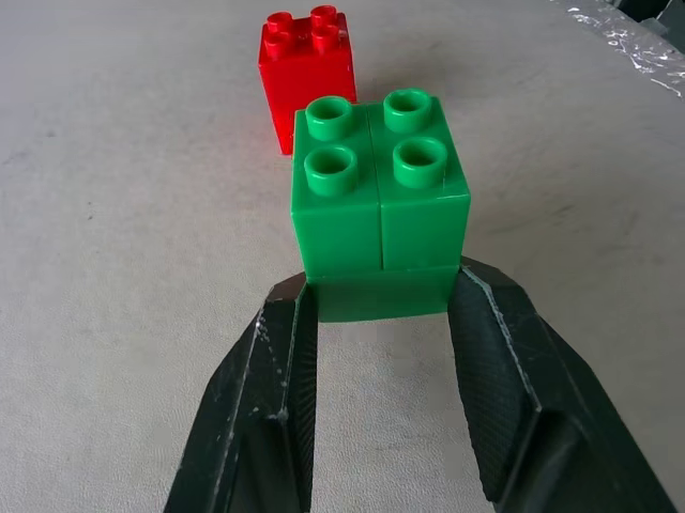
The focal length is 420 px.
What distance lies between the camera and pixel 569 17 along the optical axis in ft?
0.653

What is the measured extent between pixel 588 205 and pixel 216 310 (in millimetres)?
117

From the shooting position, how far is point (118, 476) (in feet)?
0.321

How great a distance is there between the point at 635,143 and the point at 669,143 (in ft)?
0.033

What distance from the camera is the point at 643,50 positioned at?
0.172 meters

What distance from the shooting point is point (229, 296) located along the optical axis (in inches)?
4.93

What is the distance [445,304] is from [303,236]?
40 millimetres

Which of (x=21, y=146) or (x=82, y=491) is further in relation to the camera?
(x=21, y=146)

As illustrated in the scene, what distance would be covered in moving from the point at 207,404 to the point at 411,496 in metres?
0.049

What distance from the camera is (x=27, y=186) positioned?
0.174 metres

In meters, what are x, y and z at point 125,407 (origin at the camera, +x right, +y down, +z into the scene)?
(-0.056, 0.039, 0.109)

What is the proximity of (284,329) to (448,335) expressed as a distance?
0.041 meters

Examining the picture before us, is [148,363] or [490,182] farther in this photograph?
[490,182]

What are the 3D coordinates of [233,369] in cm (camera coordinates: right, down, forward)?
(-1.8, 1.8, 6.8)

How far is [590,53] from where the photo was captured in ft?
0.588

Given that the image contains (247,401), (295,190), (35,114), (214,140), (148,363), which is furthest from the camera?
(35,114)

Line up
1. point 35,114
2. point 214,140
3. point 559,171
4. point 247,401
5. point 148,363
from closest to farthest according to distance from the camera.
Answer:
point 247,401
point 148,363
point 559,171
point 214,140
point 35,114

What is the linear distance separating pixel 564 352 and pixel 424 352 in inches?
1.43

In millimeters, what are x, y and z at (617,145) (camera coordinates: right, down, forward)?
(95, -39, 143)

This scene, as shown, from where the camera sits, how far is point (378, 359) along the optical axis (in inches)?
3.88

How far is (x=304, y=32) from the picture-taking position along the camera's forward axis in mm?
145

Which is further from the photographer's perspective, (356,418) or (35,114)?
(35,114)

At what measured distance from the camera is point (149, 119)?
0.639 ft
